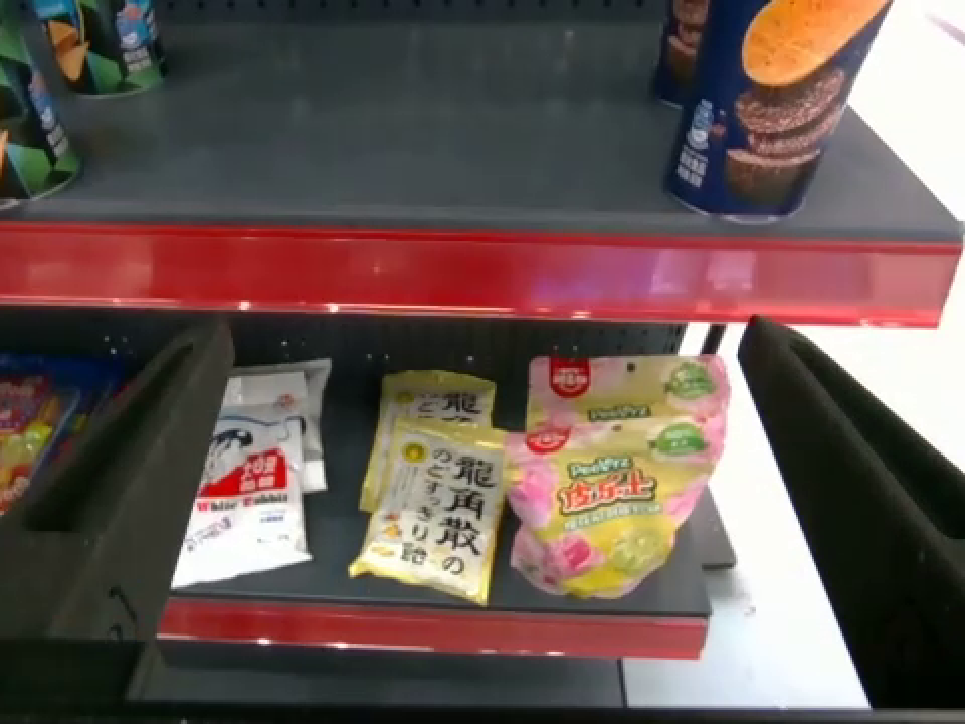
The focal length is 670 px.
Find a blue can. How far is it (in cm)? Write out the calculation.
Position in the image: (785, 47)
Opposite edges: (696, 80), (838, 118)
Size in pixels = √((838 − 696)² + (118 − 80)²) = 147 px
Actual size ≈ 6.2 cm
Depth = focal length × actual size ÷ size in pixels = 670 × 6.2 ÷ 147 = 28.3 cm
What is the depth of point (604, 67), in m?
0.461
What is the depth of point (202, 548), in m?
0.654
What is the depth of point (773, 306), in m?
0.322
